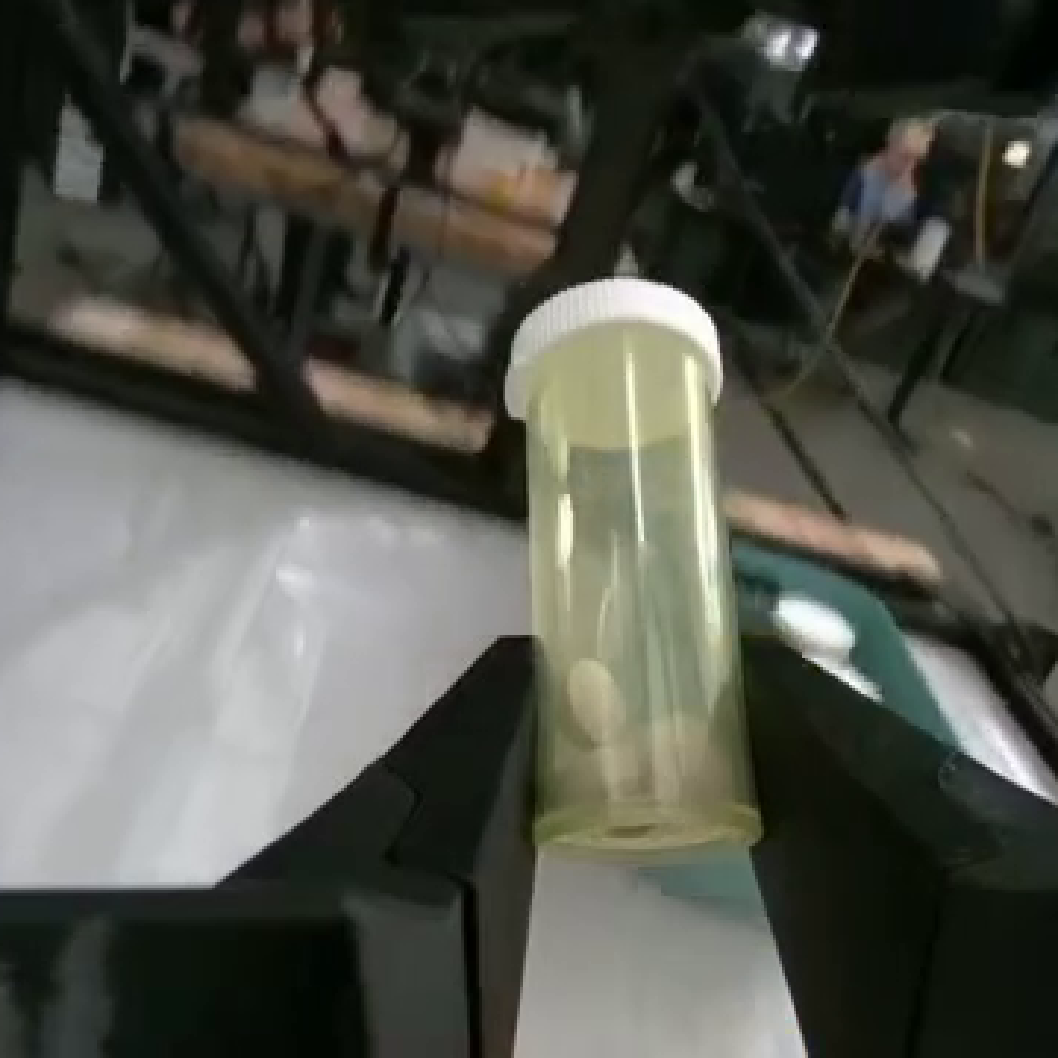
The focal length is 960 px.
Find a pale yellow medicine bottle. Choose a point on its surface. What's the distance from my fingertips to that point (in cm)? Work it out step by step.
Where the fingertips would meet: at (651, 683), depth ≈ 10.9 cm
Pale yellow medicine bottle: at (630, 559), depth ≈ 9.5 cm
Ahead = object depth - fingertip depth = 9.5 - 10.9 = -1.4 cm
Right of the fingertips ≈ -0.3 cm
Down from the fingertips ≈ -1.5 cm
Total distance = sqrt(ahead^2 + right^2 + down^2) = sqrt((-1.4)^2 + (-0.3)^2 + (-1.5)^2) = 2.1 cm
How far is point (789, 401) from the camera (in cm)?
402.9
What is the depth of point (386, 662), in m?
0.476
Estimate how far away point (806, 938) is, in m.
0.085
